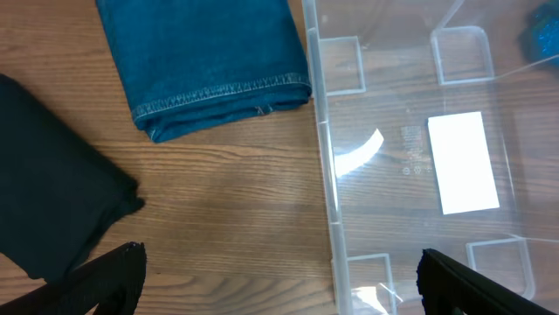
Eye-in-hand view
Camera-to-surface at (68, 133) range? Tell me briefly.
Roughly 0.331m from the viewpoint.

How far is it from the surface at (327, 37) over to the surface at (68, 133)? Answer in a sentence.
My estimate is 0.342m.

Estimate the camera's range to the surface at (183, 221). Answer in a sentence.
Its depth is about 0.350m.

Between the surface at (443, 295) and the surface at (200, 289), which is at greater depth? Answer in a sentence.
That would be the surface at (200, 289).

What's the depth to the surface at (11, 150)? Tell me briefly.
Around 0.315m.

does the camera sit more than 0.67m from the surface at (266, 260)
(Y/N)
N

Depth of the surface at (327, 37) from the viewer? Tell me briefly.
Maybe 0.374m.

